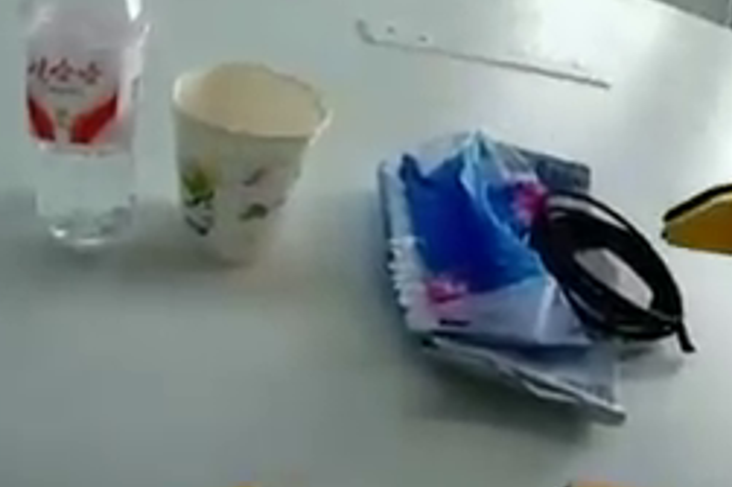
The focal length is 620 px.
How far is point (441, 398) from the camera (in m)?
0.27
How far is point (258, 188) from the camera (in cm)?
27.0
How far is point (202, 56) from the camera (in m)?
0.46
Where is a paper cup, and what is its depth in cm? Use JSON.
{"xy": [231, 141], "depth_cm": 25.0}
